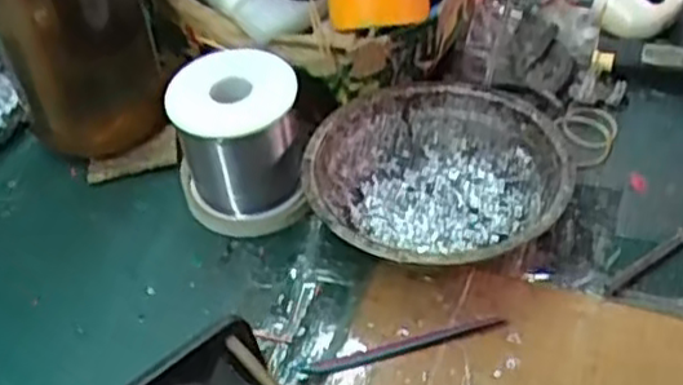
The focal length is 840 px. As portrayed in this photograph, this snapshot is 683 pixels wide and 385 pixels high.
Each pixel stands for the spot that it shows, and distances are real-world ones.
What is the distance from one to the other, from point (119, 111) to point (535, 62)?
0.809ft

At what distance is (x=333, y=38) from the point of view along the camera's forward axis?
1.428 feet

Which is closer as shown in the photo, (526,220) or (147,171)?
(526,220)

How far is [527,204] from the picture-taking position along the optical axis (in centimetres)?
42.8

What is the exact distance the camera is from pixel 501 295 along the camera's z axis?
40.0 centimetres

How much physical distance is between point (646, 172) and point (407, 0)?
0.519 ft

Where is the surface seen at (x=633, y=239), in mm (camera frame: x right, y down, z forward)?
(145, 23, 421)

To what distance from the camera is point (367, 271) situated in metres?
0.417

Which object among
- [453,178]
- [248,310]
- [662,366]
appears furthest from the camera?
[453,178]

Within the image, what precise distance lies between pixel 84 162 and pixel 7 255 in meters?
0.073

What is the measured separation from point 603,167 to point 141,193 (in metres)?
0.256

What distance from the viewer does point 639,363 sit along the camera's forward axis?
14.56 inches

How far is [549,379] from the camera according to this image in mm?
369

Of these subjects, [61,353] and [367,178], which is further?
[367,178]

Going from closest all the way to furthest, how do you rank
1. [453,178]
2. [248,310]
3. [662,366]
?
[662,366]
[248,310]
[453,178]

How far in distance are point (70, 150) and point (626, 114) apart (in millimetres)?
322

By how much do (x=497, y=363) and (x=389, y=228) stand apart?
91 millimetres

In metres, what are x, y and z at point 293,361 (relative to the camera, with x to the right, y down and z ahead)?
(-0.022, 0.077, 0.387)

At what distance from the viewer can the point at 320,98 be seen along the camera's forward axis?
461 mm

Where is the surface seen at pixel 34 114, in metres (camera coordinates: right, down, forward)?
(-0.174, -0.044, 0.476)

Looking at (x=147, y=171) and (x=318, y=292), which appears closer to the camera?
(x=318, y=292)

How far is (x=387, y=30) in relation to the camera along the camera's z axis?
1.463 ft

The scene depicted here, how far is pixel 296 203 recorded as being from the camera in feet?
1.443
